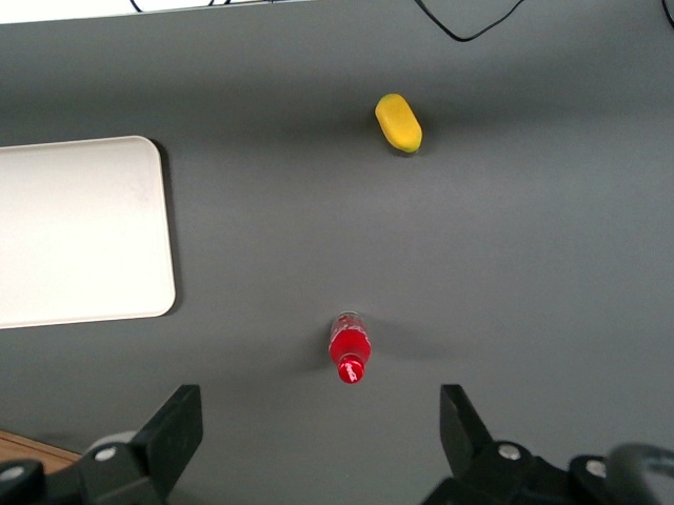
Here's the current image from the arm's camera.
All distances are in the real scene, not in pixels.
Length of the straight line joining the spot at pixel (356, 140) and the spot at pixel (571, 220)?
343 millimetres.
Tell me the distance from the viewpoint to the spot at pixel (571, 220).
605 millimetres.
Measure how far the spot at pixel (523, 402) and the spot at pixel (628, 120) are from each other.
452 millimetres.
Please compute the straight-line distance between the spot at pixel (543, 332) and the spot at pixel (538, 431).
157 millimetres.
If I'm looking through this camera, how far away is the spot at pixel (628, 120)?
596 millimetres.
